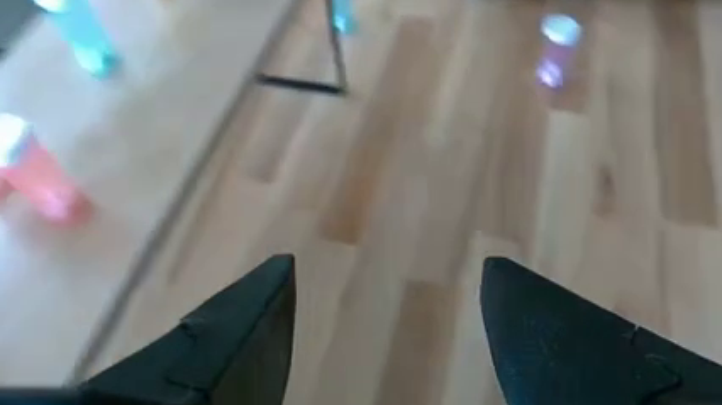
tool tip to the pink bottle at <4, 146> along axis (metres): 0.149
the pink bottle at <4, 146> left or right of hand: left
